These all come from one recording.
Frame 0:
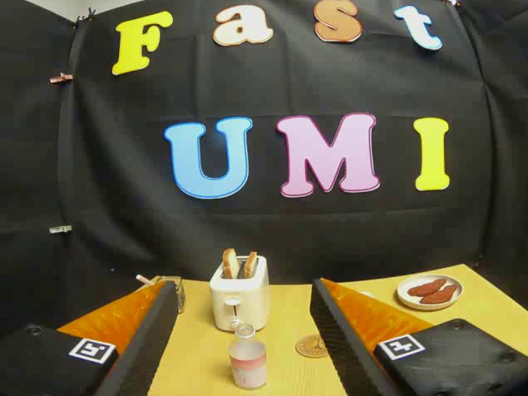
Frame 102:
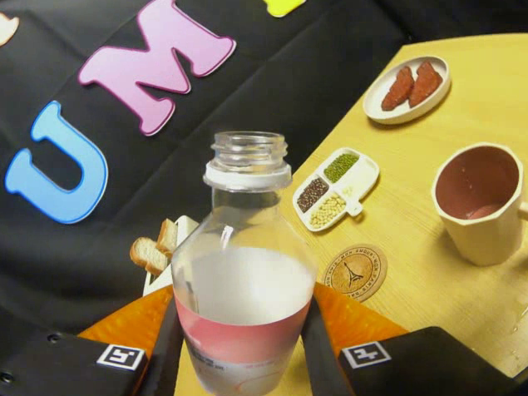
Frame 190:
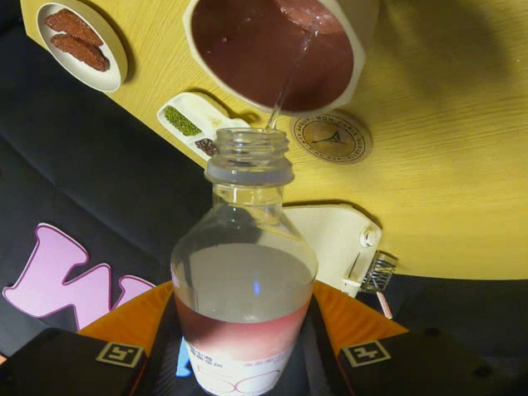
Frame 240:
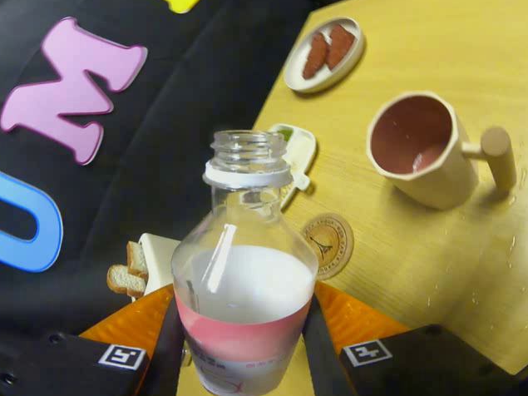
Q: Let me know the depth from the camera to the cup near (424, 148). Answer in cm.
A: 25.5 cm
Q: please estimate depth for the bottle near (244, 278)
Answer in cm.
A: 9.0 cm
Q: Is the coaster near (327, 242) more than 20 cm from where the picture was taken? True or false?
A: true
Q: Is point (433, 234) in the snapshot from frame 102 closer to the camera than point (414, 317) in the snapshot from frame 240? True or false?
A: false
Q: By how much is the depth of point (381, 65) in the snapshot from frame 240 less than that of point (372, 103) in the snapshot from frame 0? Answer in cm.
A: 50.9 cm
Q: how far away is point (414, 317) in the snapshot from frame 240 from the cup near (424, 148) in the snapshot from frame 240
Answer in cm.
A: 20.0 cm
